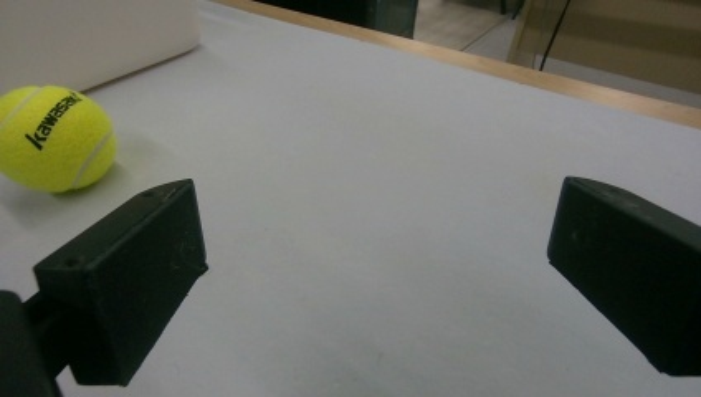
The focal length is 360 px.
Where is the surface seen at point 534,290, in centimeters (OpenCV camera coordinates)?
(9.9, 4.9, 19.1)

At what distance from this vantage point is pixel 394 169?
26.5cm

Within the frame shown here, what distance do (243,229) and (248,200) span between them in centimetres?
2.5

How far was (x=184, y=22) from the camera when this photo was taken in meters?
0.392

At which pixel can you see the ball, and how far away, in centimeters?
[55, 139], 20.5 centimeters

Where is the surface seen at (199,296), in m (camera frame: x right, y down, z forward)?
(-0.078, 0.051, 0.185)

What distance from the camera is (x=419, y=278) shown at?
0.643ft

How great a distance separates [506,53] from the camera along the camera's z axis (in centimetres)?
202.5

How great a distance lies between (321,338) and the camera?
170mm

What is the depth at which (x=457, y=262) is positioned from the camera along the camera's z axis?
0.204 metres

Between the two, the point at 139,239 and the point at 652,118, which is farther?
the point at 652,118

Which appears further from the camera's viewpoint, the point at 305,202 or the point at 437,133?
the point at 437,133

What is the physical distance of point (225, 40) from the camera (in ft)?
1.486

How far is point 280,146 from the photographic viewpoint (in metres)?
0.285

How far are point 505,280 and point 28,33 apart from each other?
39.4 cm

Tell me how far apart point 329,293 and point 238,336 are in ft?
0.160

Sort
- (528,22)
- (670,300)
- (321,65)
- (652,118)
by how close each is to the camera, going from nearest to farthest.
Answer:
1. (670,300)
2. (652,118)
3. (321,65)
4. (528,22)

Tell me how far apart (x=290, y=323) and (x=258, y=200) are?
9.2 cm
